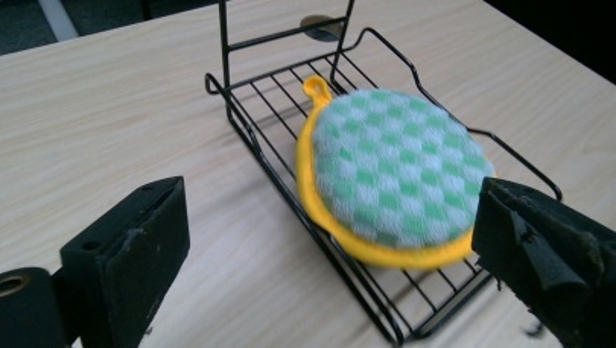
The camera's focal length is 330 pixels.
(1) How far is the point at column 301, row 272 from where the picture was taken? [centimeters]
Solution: 20.6
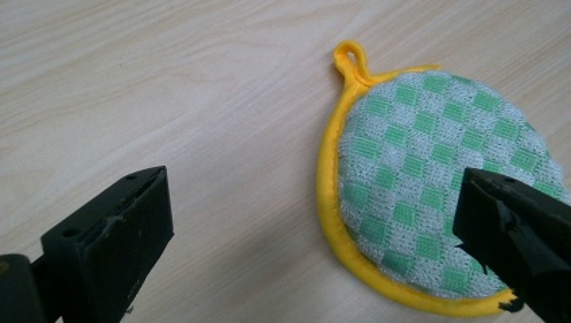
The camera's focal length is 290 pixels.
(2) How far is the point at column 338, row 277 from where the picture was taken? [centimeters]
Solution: 14.2
